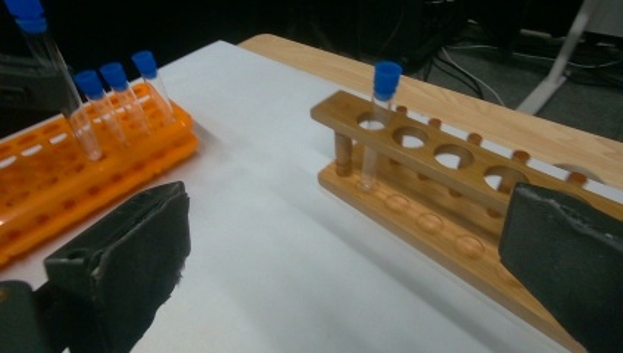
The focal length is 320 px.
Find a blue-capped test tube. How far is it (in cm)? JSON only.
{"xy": [113, 72], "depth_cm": 25.8}
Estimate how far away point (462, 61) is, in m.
1.675
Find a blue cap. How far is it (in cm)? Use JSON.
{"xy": [388, 69], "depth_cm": 19.5}
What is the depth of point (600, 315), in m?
0.062
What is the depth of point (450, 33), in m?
1.771
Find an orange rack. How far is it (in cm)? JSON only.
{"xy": [59, 186], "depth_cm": 26.6}
